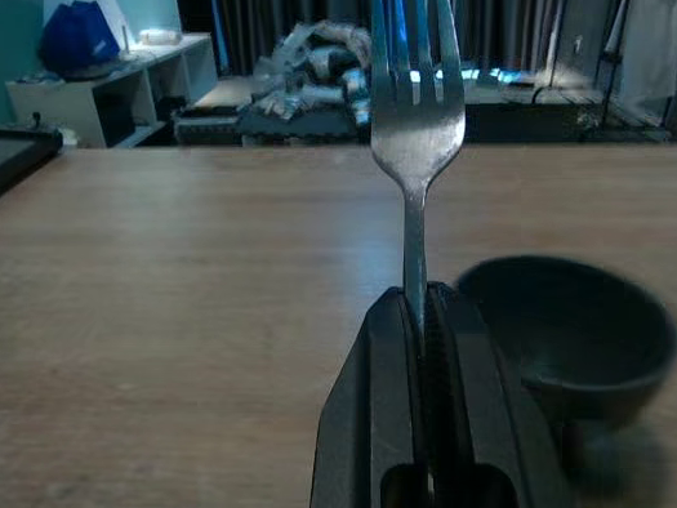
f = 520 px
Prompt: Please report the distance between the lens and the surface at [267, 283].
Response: 15.5 in

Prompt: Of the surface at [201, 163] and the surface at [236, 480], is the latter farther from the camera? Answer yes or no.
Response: no

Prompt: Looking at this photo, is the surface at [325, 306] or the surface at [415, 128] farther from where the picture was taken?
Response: the surface at [325, 306]

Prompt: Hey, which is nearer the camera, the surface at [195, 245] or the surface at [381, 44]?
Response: the surface at [381, 44]

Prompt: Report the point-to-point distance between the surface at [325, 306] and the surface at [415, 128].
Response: 9.5 in

